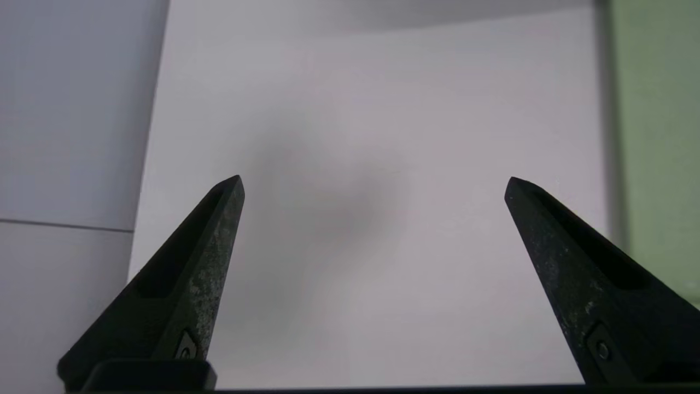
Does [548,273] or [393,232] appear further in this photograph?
[393,232]

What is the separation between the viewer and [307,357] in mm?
287

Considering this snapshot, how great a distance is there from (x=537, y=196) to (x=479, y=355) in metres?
0.187

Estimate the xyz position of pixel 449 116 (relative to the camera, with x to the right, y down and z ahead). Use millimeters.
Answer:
(83, -69, 292)

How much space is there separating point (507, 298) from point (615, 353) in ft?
0.640

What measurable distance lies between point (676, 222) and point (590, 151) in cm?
7.0

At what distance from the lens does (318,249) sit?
11.87 inches

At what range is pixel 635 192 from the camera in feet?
0.803

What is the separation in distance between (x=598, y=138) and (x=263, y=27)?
0.322 metres

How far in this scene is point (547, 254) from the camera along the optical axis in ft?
0.328

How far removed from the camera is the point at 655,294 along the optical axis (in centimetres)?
7.4

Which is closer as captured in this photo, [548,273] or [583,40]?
[548,273]

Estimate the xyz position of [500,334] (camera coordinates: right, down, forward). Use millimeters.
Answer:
(109, 97, 252)

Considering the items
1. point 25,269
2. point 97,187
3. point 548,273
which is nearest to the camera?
point 548,273

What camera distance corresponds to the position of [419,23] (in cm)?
31.5

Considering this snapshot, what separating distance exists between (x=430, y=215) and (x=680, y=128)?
0.598 ft

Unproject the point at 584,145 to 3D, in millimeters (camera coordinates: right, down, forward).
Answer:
(175, -40, 260)

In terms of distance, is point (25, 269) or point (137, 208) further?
point (137, 208)

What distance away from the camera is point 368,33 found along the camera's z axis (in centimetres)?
32.8

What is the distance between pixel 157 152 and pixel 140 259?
0.111 meters

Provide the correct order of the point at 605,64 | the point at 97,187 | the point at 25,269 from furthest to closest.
1. the point at 97,187
2. the point at 25,269
3. the point at 605,64

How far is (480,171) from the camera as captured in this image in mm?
277

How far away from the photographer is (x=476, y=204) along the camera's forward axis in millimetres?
273
